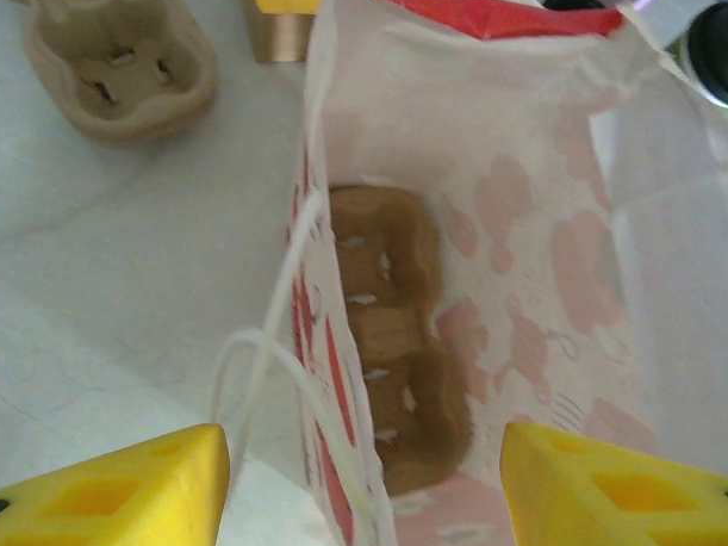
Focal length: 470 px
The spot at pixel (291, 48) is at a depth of 37.9 cm.
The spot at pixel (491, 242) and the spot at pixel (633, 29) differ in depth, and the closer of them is the spot at pixel (633, 29).
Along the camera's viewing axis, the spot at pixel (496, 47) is 17.9 cm out.
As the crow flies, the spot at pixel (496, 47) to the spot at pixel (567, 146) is 5.7 cm.
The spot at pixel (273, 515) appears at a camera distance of 33.1 cm.
